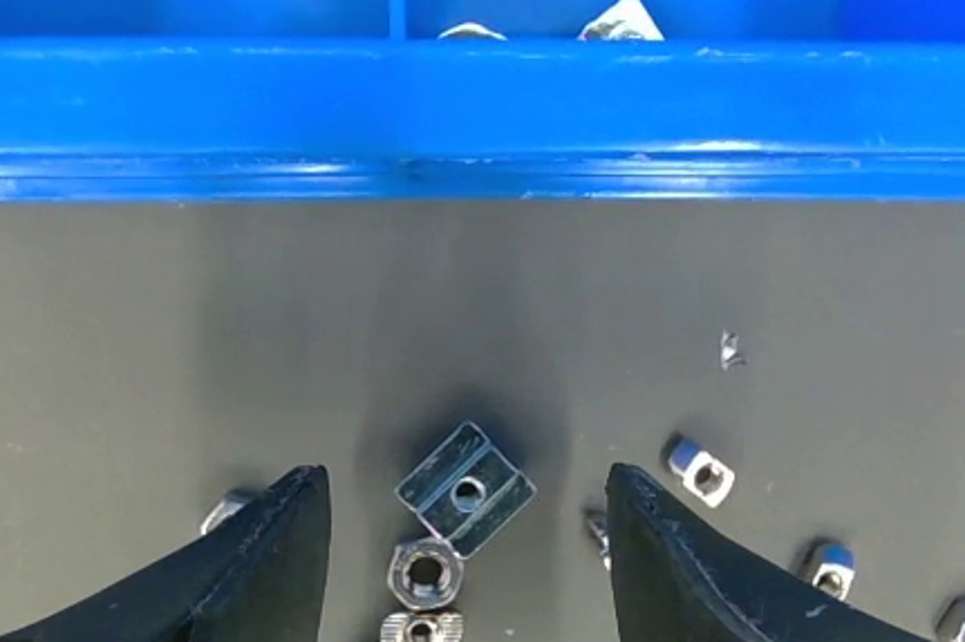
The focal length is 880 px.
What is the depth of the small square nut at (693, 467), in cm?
16.6
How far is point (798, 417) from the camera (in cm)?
17.3
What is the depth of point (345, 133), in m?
0.079
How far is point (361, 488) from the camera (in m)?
0.168
